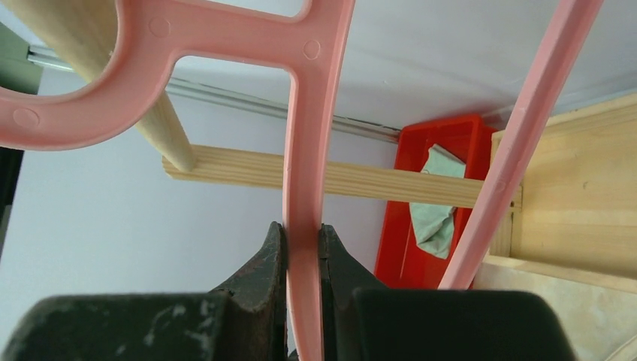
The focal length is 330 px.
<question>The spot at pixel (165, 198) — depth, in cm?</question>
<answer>75.4 cm</answer>
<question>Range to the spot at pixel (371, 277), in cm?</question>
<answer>8.8 cm</answer>
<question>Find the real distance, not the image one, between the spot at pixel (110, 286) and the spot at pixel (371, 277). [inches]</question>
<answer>32.4 in</answer>
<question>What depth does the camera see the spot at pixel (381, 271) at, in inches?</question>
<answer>34.4 in</answer>
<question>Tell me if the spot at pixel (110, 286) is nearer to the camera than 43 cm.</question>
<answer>No</answer>
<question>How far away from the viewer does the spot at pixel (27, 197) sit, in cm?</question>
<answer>68.1 cm</answer>
